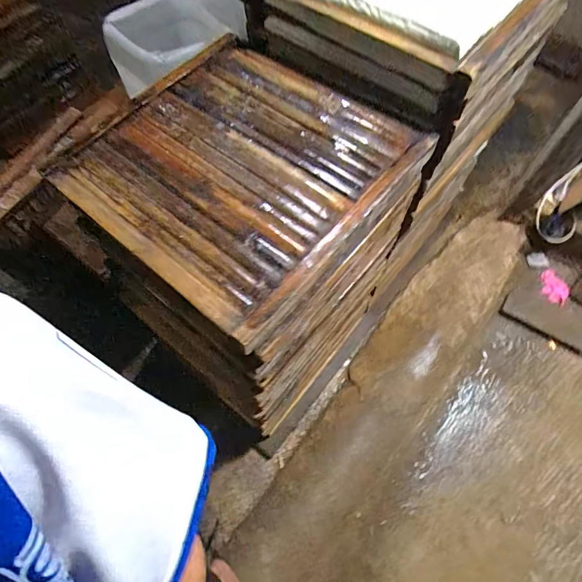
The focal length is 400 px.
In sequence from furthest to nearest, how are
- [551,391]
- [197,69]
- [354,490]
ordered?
[551,391] > [354,490] > [197,69]

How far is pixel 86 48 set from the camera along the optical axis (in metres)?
1.559

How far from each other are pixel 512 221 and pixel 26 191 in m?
1.693

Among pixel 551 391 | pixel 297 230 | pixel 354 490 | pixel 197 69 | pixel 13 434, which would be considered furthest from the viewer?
pixel 551 391

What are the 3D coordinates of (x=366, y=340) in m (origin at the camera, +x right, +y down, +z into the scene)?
(0.279, 0.184, 1.468)

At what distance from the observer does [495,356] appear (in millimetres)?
1421

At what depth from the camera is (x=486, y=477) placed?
1250 mm

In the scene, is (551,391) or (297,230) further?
(551,391)

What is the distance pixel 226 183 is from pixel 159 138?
206mm

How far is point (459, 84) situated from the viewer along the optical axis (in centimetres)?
70.8

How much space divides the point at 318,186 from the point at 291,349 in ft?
1.105

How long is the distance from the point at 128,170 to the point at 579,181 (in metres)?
1.503

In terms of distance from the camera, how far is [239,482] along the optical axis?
130.0 cm

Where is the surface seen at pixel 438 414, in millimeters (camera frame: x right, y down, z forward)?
(491, 410, 1318)

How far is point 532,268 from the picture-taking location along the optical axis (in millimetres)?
1536

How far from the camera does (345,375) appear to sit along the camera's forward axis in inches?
55.87

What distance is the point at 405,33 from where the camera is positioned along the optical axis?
2.547 ft

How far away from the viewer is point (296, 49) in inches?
40.67

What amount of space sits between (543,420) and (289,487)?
2.877 ft

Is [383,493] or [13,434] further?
[383,493]

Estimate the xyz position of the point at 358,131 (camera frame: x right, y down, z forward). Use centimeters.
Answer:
(13.9, -32.6, 81.3)

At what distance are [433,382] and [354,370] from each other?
0.268 metres

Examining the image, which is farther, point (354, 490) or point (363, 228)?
point (354, 490)
